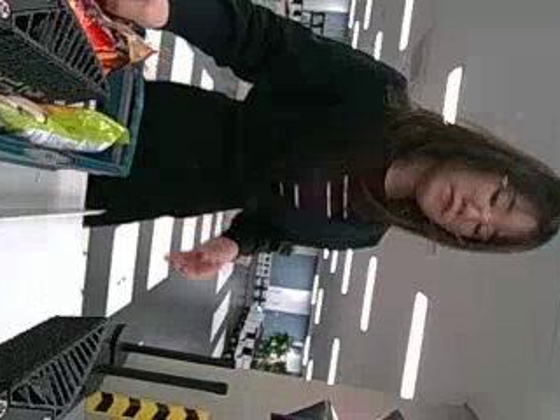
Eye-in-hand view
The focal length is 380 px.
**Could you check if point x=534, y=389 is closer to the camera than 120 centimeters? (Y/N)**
N

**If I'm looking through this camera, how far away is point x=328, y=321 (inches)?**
414 inches

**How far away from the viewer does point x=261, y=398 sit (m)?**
2.76 meters

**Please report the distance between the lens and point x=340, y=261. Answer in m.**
10.15 meters

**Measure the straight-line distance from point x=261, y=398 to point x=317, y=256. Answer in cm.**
1351 centimeters

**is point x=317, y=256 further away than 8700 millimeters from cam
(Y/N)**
Y

